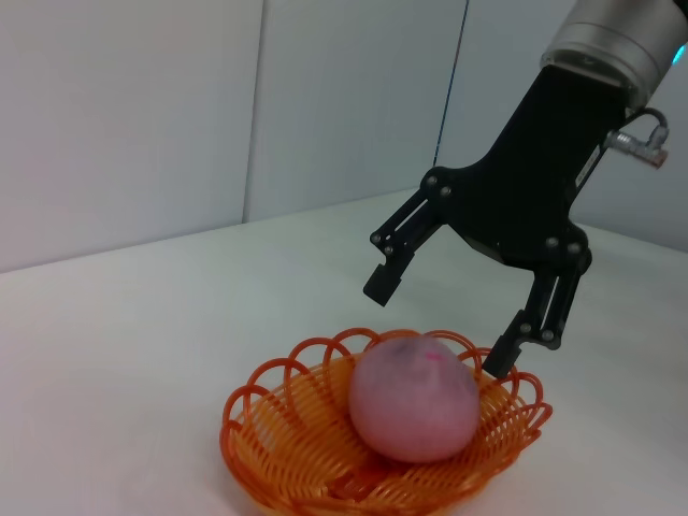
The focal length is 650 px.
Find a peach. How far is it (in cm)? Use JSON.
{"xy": [414, 399], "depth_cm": 30.1}
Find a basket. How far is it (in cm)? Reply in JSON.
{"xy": [274, 453], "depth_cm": 29.5}
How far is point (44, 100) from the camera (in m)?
0.448
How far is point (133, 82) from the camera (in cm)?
49.7
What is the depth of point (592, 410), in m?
0.397
